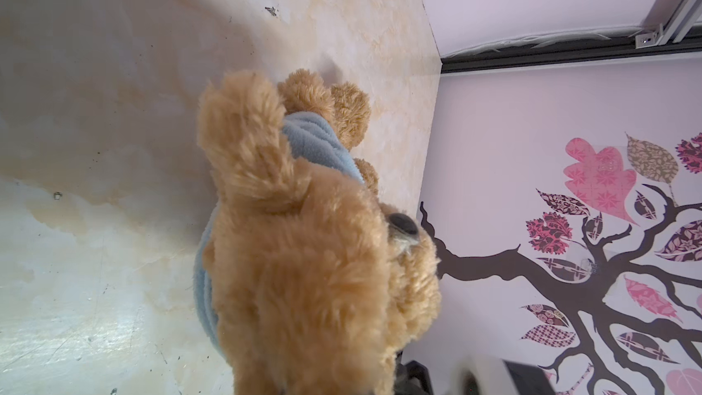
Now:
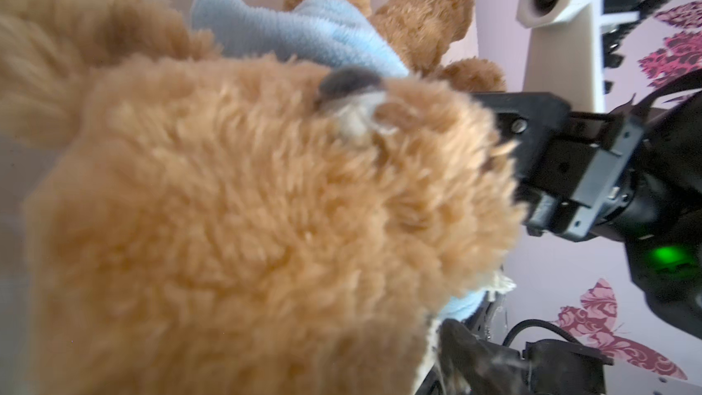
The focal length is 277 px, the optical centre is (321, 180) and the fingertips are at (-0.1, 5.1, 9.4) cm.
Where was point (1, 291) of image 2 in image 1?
[54, 237]
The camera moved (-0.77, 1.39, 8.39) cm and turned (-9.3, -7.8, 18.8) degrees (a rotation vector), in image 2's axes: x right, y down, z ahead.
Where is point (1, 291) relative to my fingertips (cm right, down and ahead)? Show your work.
Match in image 1: (54, 237)
Lens distortion: small
With the camera's turn undone = (54, 237) rotated by (9.3, 7.8, -18.8) degrees = (147, 254)
Shift in x = 147 - 1 = 146 px
Pixels from centre = 147 - 321 = -174 px
Depth = (focal length * move right - pixels from centre * move ahead) / shift = (277 * (-0.77) - (-174) * 8.39) / 146 = (-213.29 - (-1459.86)) / 146 = 1246.57 / 146 = 8.5 cm
Right of the camera: about -9.8 cm
Down from the camera: about 3.2 cm
Offset = (right, down, depth) - fingertips = (-9.8, 3.2, 8.5) - (-0.1, 5.1, 9.4) = (-9.7, -1.9, -0.9) cm
Between the fingers? no
